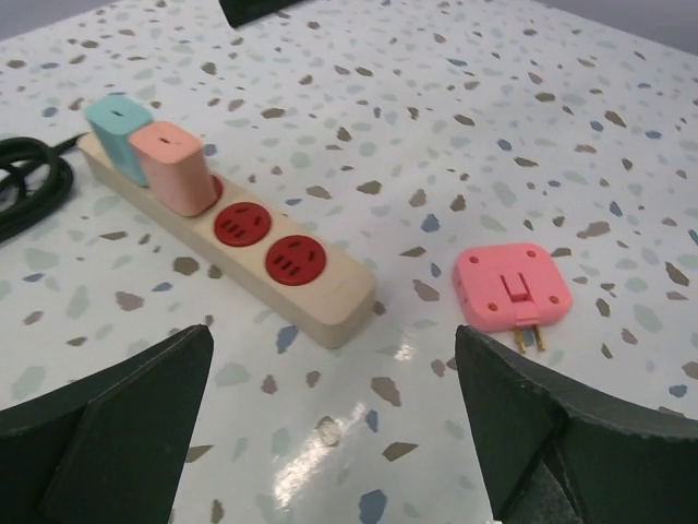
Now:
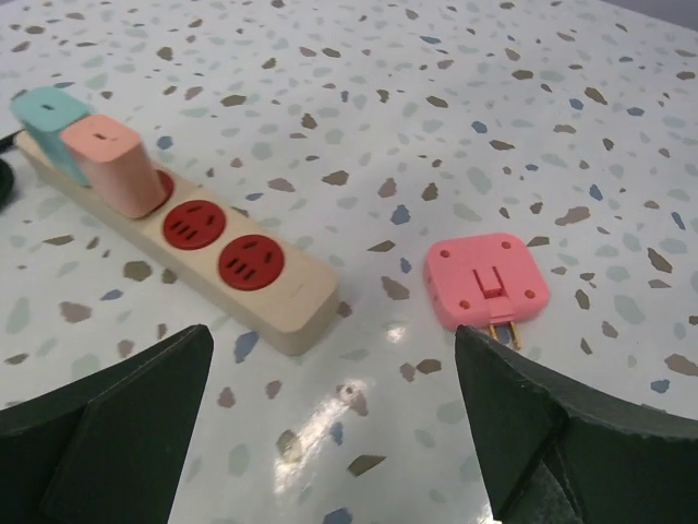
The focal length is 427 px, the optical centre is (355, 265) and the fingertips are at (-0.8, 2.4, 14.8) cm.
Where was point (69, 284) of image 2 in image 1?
[123, 275]
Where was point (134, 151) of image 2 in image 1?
[196, 155]
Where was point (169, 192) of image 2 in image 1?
[219, 194]
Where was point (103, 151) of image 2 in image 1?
[167, 153]
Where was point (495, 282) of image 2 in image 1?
[521, 287]
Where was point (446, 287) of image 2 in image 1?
[475, 290]
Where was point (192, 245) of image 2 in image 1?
[241, 242]
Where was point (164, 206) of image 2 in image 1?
[214, 207]
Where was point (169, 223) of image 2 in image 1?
[220, 222]
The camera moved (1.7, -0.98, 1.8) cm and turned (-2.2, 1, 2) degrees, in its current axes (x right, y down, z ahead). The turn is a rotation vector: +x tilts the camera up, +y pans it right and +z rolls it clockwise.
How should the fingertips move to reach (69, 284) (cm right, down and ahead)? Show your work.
Same point in image 1: (123, 275)
Lens distortion: small
Corrected for the turn = (123, 275) rotated by (2.2, -1, -2) degrees = (114, 267)
Shift in x = 114 - 69 = 45 px
Pixels from centre = 114 - 355 = -241 px
Depth = (focal length * move right - pixels from centre * move ahead) / shift = (427 * 1.7 - (-241) * 1.8) / 45 = (725.9 - (-433.8)) / 45 = 1159.7 / 45 = 25.8 cm
Right of the camera ≈ -17.6 cm
Down from the camera ≈ 1.2 cm
From the fingertips = (right, down, depth) - fingertips = (-17.6, 1.2, 25.8) - (-0.8, 2.4, 14.8) = (-16.8, -1.2, 11.0) cm
Between the fingers? no
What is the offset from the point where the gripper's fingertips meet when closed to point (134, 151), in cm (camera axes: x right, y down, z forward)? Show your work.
Same point in image 1: (196, 155)
Lens distortion: small
Corrected for the turn = (196, 155) rotated by (2.2, -1, -2) degrees = (182, 142)
Shift in x = 182 - 134 = 48 px
Pixels from centre = 182 - 355 = -173 px
Depth = (focal length * move right - pixels from centre * move ahead) / shift = (427 * 1.7 - (-173) * 1.8) / 48 = (725.9 - (-311.4)) / 48 = 1037.3 / 48 = 21.6 cm
Right of the camera ≈ -11.3 cm
Down from the camera ≈ -5.9 cm
From the fingertips = (right, down, depth) - fingertips = (-11.3, -5.9, 21.6) - (-0.8, 2.4, 14.8) = (-10.5, -8.3, 6.8) cm
Between the fingers? no
